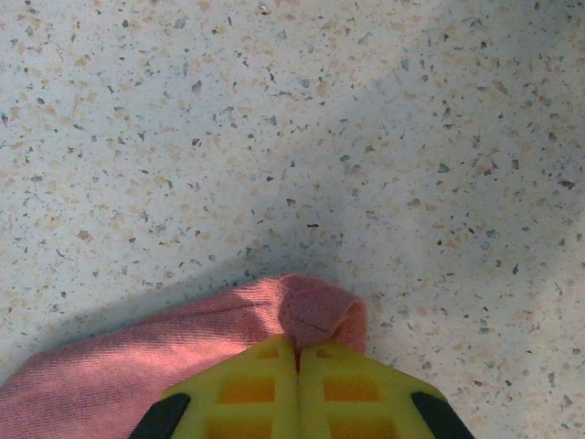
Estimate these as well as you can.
Report the depth value at the spot at pixel (219, 110). [mm] No need to be exact. Digits only.
=> 116
what is distance of the spot at pixel (384, 72) to the camera
[mm] No need to be exact. Digits only.
=> 115
Give me the range from the camera to the spot at pixel (427, 134). [mm] No need to be exact. Digits only.
=> 116
What's the distance from my viewpoint to the spot at pixel (432, 340)? [mm] No need to be exact. Digits only.
=> 116
Please report the distance between the lens and the spot at pixel (369, 133). [mm] No need to be exact. Digits only.
=> 116
Where along the depth axis is the spot at pixel (313, 247), counting from the camera? [mm] No need to be exact. Digits only.
=> 116
Range to the spot at pixel (202, 102)? [mm] No need to be exact. Digits only.
=> 116
